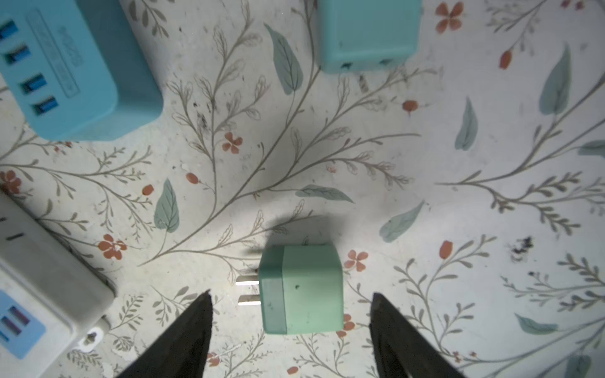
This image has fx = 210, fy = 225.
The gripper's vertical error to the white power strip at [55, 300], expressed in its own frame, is 3cm down.
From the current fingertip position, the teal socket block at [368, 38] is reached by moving 3cm to the right, 10cm up and 4cm forward.
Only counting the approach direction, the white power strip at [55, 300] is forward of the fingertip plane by 2cm.
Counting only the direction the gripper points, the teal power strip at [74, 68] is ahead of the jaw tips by 4cm.
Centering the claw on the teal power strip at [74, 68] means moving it 9cm to the left and 9cm up.
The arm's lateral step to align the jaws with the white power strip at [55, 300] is 14cm to the left.
